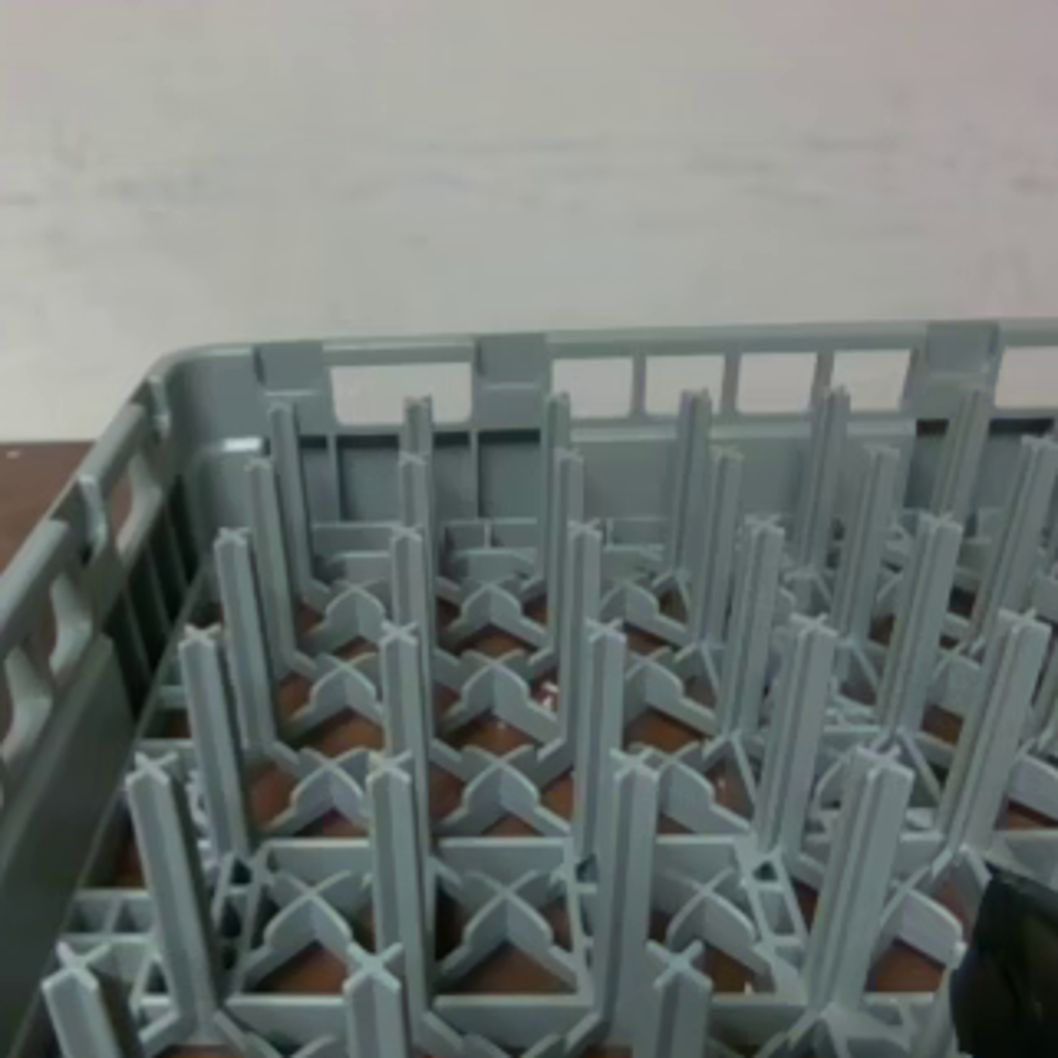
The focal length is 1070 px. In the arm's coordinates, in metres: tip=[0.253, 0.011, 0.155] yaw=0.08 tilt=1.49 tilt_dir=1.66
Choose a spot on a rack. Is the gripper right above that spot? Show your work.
Rack: pixel (697, 660)
Going straight down, the gripper lands: below the picture
Error right in the picture ≈ 0.090 m
Error up in the picture ≈ 0.267 m
Picture right, in the arm's axes = (cos(yaw), sin(yaw)) = (cos(0.08), sin(0.08)) = (0.997, 0.080)
Picture up, in the arm's axes = (-sin(yaw), cos(yaw)) = (-0.080, 0.997)
Move = error right * picture right + error up * picture up = 0.090 * (0.997, 0.080) + 0.267 * (-0.080, 0.997) = (0.068, 0.273) m
New position = tip + move = (0.253, 0.011) + (0.068, 0.273) = (0.321, 0.284) m
Distance to move = sqrt(0.068^2 + 0.273^2) = 0.281 m
Lined up (within 0.02 m)? 0.281 >= 0.02, so no
